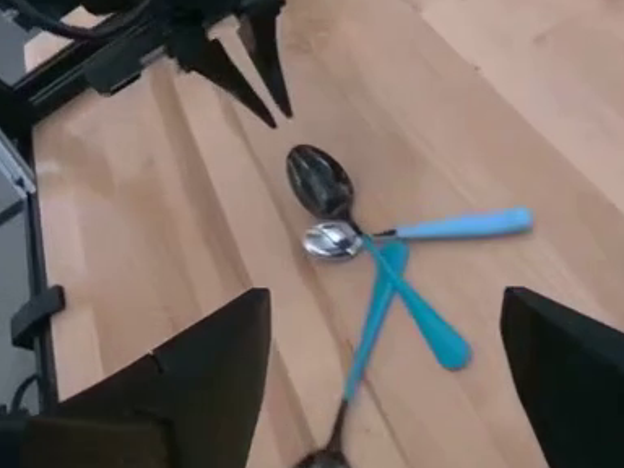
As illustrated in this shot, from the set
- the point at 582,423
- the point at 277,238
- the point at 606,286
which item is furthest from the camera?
the point at 277,238

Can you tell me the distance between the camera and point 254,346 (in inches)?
3.61

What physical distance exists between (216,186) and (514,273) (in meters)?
0.26

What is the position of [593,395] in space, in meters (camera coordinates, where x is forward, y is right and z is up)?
(0.074, 0.040, -0.023)

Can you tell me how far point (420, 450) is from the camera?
0.994 ft

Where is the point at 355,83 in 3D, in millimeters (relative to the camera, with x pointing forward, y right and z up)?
(451, 37, 130)

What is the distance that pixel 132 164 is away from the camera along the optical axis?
525 millimetres

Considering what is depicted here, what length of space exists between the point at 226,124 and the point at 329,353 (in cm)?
24.8

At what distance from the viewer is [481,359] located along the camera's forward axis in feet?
1.02

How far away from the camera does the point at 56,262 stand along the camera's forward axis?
0.51 metres

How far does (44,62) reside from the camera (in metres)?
0.64

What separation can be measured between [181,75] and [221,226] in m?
0.21

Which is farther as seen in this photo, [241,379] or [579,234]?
[579,234]

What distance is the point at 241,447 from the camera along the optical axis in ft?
0.29

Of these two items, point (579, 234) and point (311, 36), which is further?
point (311, 36)

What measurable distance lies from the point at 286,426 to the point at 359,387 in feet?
0.18

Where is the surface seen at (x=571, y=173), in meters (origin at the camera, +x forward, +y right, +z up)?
(0.337, 0.170, 0.040)

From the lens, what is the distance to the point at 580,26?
1.257 feet

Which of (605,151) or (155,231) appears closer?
(605,151)

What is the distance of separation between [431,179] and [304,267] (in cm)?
11.2

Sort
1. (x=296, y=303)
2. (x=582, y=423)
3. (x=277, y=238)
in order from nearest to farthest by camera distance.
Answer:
(x=582, y=423) → (x=296, y=303) → (x=277, y=238)

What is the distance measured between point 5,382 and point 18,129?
0.999 feet

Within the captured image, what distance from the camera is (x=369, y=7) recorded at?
0.49 meters
